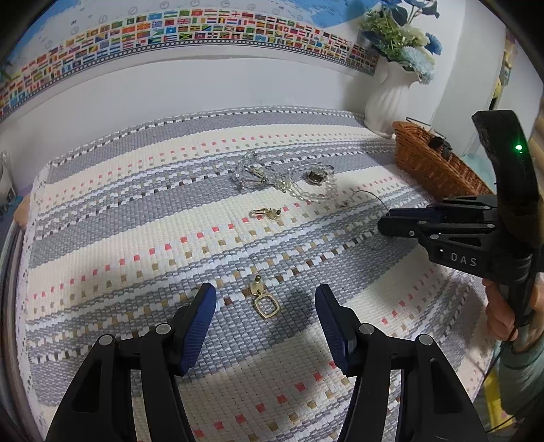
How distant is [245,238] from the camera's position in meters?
0.157

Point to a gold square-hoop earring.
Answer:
[264, 301]

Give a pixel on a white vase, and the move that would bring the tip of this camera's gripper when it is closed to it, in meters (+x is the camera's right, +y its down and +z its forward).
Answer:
(388, 98), offset (0.243, -0.304, 0.176)

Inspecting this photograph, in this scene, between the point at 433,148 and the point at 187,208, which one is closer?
the point at 187,208

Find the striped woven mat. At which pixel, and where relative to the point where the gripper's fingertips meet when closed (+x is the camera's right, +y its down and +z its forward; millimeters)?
(136,238), offset (-103, -30, 11)

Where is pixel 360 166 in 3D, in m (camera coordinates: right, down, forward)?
(0.130, -0.092, 0.263)

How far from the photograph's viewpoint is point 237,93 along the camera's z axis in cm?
27.7

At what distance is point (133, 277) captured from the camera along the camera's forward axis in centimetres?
12.2

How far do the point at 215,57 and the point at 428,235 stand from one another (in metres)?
0.331

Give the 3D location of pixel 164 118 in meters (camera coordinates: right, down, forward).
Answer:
(-0.152, -0.168, 0.247)

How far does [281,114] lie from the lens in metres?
0.309

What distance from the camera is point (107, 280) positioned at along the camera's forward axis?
115mm

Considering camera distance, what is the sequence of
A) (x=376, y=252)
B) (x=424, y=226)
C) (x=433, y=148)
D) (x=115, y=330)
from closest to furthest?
(x=115, y=330) < (x=424, y=226) < (x=376, y=252) < (x=433, y=148)

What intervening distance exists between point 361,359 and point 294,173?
0.195 m

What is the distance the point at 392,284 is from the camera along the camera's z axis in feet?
0.485

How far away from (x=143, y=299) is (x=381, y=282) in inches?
6.91

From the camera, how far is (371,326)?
0.075 m

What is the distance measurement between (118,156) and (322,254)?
0.824 ft

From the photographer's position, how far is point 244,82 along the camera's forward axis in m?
0.267

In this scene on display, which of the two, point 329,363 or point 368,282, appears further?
point 368,282
